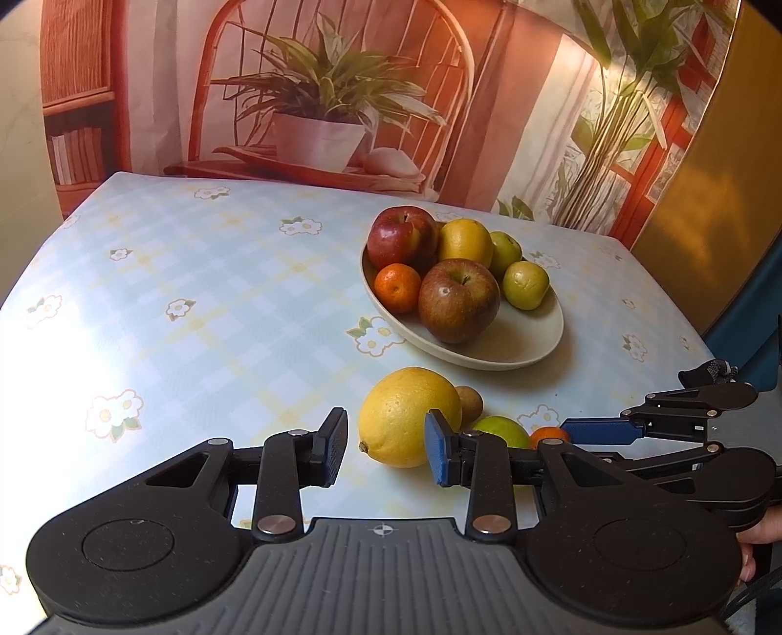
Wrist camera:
Q: Given a 100 mm finger opening, is the red apple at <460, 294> too wide?
A) No B) Yes
A: A
Q: To get to the beige plate at <519, 338>, must the large yellow citrus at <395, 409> move right or left in the picture?
A) left B) right
A: B
Q: In camera terms, the target is the red apple at <460, 294>: what left/right, up/down and forward/back move should the large yellow citrus at <395, 409> make to get there?
A) 48 mm to the right, 66 mm up, 68 mm forward B) 48 mm to the left, 66 mm down, 68 mm forward C) 48 mm to the left, 66 mm up, 68 mm forward D) 48 mm to the right, 66 mm down, 68 mm forward
A: A
